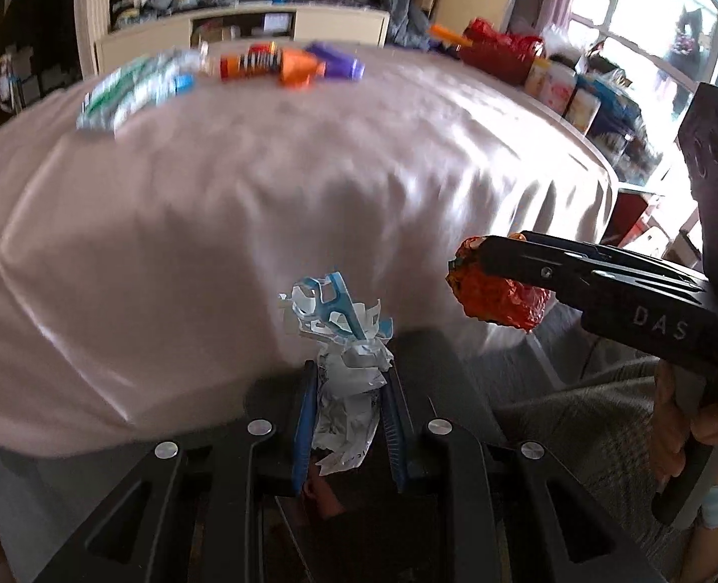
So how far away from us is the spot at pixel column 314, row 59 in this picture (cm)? around 23.2 centimeters
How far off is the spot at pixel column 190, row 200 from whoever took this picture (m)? around 0.124 meters
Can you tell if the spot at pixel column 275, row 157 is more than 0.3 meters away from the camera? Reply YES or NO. NO
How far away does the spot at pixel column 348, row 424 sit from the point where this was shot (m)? around 0.109 meters
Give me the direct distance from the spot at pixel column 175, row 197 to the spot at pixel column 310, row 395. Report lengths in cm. around 10.9 centimeters
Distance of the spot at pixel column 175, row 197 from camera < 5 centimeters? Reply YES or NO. NO
